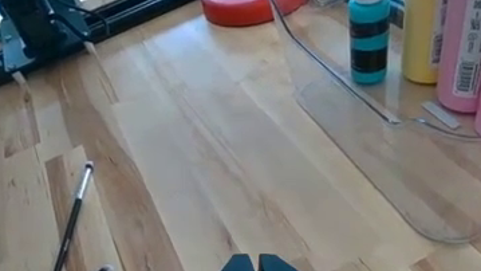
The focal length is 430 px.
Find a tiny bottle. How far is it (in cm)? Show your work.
Position in the image: (369, 6)
Edge pixels: (350, 24), (387, 24)
Apparent span = 387 - 350 = 37 px
Actual span ≈ 3.2 cm
Depth = focal length · actual span / apparent span = 430 · 3.2 / 37 = 37.2 cm
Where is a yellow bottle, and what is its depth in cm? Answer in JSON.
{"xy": [432, 15], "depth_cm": 34.8}
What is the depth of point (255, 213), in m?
0.345
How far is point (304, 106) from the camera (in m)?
0.417
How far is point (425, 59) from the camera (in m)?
0.379
